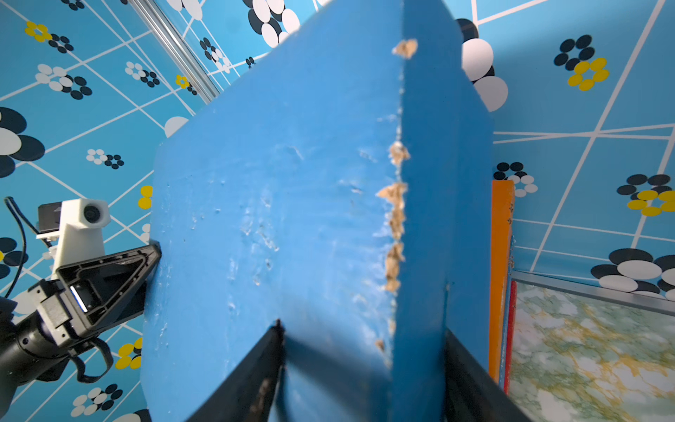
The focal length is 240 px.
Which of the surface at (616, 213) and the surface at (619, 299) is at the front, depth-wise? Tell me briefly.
The surface at (616, 213), I think.
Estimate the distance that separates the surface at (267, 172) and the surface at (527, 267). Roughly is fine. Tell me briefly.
About 27in, straight-line.
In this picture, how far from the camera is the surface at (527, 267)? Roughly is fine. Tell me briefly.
About 23in.
